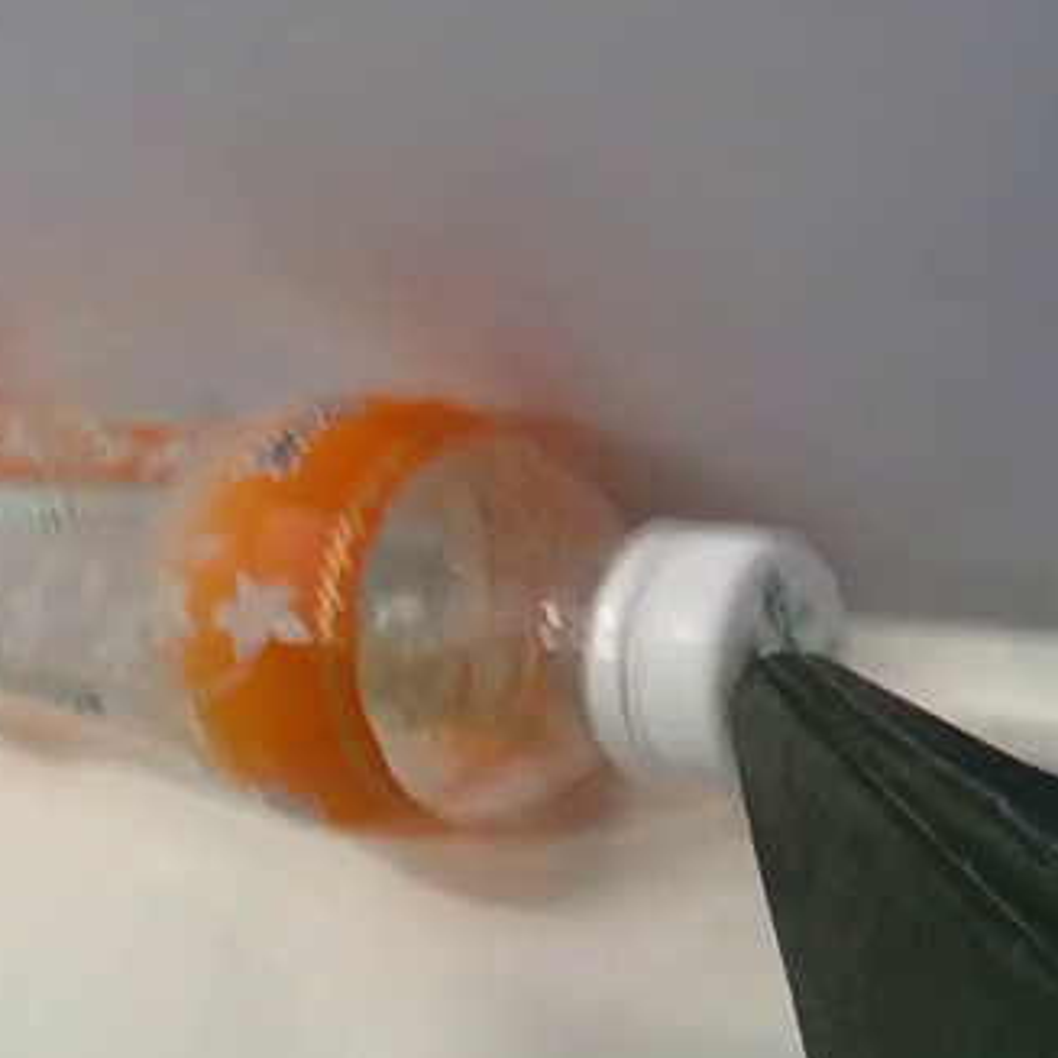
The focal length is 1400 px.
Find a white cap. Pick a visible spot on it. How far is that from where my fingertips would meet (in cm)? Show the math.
Where the fingertips would meet: pixel (331, 674), depth ≈ 14.9 cm
White cap: pixel (723, 596), depth ≈ 15.4 cm
Ahead = object depth − fingertip depth = 15.4 − 14.9 = 0.5 cm
Right of the fingertips ≈ 4.3 cm
Down from the fingertips ≈ -0.8 cm
Total distance = √(ahead² + right² + down²) = √(0.5² + 4.3² + (-0.8)²) = 4.4 cm
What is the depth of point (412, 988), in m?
0.201
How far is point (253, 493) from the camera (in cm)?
17.7
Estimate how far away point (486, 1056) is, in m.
0.187
